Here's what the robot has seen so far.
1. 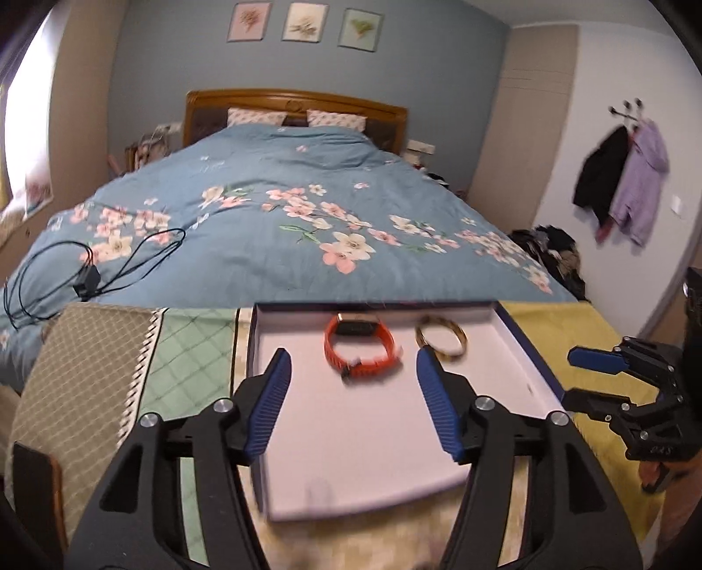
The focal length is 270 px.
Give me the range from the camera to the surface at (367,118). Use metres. Approx. 1.84 m.
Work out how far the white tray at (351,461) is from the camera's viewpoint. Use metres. Approx. 0.16 m.
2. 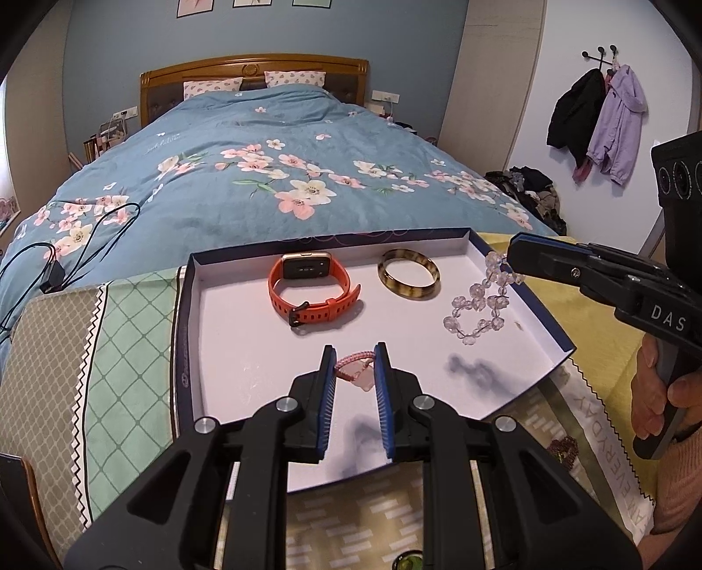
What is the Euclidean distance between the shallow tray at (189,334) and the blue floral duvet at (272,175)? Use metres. Approx. 0.43 m.
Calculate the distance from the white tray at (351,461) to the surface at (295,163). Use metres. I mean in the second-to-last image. Approx. 1.14 m.
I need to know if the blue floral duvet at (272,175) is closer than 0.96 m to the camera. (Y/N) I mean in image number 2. Y.
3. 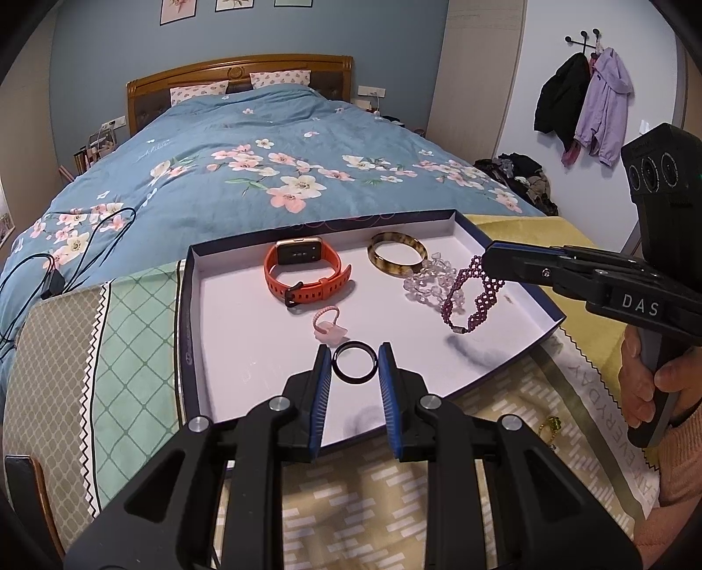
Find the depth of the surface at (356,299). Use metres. Approx. 0.22 m.
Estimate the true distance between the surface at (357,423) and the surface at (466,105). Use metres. Approx. 2.44 m.
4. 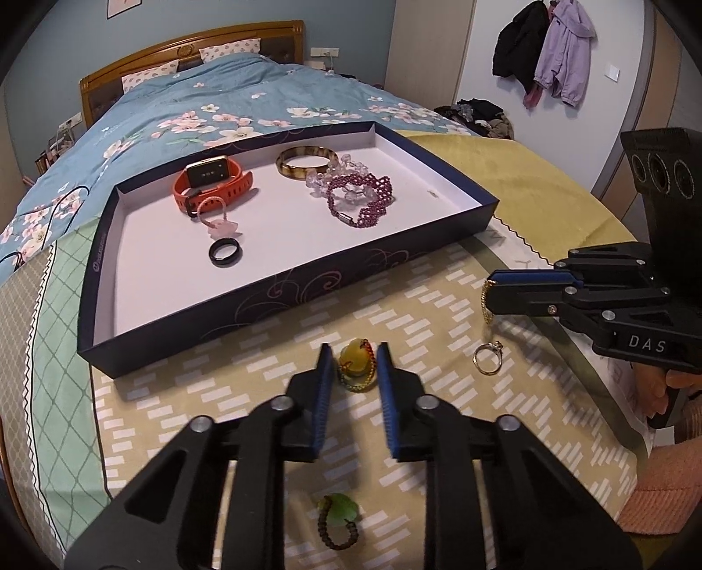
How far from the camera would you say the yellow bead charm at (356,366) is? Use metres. Approx. 0.12 m.
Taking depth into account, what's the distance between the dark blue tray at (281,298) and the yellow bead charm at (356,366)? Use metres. Approx. 0.05 m.
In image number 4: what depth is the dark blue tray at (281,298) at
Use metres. Approx. 0.13 m.
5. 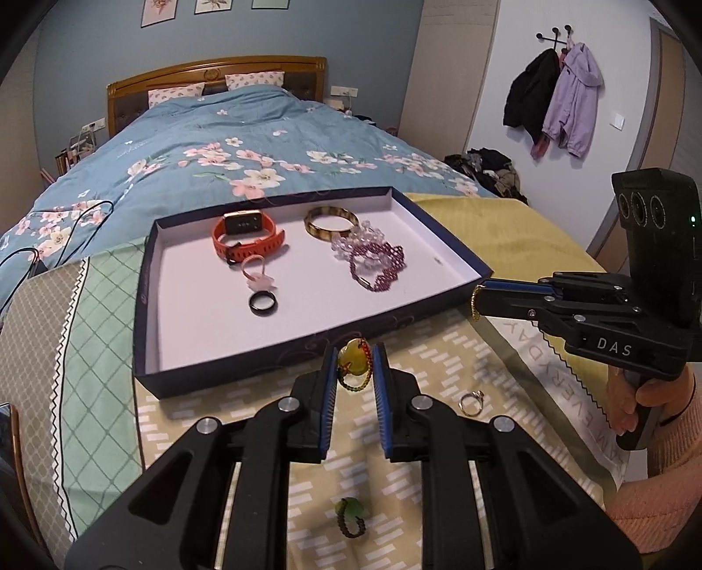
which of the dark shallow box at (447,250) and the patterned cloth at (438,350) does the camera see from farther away The dark shallow box.
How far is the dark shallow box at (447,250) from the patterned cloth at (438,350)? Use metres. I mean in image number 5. Approx. 0.13 m.
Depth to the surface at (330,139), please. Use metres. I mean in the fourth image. Approx. 0.27 m.
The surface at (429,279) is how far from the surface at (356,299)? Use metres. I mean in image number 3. Approx. 0.08 m.
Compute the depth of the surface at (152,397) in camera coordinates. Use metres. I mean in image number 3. Approx. 0.14 m.
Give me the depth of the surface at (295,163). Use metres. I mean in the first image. Approx. 1.07 m.
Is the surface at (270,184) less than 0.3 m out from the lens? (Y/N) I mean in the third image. N.
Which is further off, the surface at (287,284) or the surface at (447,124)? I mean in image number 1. The surface at (447,124).
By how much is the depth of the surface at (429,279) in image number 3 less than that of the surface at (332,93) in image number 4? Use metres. 0.63 m.
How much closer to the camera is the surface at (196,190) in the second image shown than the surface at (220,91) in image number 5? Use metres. 0.99 m.
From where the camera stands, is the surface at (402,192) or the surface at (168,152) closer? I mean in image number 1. The surface at (402,192).
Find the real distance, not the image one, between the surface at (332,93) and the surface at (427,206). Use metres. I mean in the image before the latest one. Approx. 0.97 m.
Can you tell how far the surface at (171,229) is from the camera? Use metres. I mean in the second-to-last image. Approx. 0.18 m.
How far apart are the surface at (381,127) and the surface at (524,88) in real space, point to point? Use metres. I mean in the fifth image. Approx. 1.55 m.
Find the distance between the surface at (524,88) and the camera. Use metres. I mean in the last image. Approx. 1.06 m.
